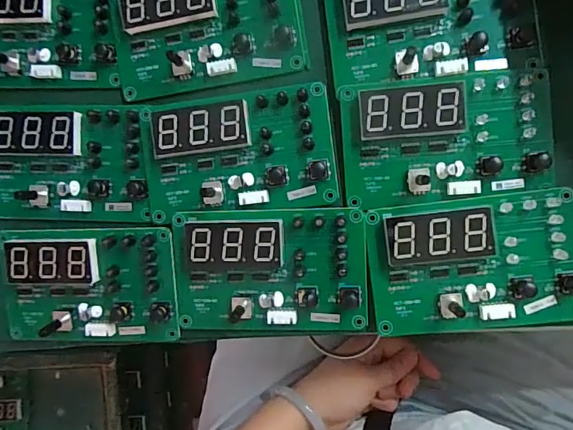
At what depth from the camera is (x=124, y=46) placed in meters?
0.293

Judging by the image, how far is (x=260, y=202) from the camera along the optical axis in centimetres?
28.0

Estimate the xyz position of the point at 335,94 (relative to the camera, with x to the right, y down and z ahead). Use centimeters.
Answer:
(3.0, -7.4, 27.2)

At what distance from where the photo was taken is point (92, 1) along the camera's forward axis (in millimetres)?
296

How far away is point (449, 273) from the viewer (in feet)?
0.867

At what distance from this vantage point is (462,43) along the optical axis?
0.262 meters

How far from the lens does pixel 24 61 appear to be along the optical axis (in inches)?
11.85

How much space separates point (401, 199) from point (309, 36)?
11.8cm

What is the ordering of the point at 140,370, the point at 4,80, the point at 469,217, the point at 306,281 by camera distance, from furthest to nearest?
the point at 140,370 → the point at 4,80 → the point at 306,281 → the point at 469,217

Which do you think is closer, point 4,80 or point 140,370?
point 4,80

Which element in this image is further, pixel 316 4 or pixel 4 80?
pixel 4 80

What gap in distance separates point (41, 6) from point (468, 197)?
30.0 cm

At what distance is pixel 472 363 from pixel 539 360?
0.196 feet

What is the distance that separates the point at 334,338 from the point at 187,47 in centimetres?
27.9

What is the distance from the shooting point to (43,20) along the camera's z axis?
0.976 ft

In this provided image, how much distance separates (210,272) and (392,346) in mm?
216

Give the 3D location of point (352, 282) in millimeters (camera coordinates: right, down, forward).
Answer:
(41, 41, 275)

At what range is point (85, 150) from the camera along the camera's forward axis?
0.294 m

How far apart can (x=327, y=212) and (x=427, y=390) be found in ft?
0.993

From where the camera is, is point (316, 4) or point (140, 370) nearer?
point (316, 4)

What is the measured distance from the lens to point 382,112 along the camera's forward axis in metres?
0.260

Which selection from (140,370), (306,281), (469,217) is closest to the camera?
(469,217)

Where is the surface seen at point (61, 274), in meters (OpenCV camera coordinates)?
(-0.145, 0.038, 0.291)
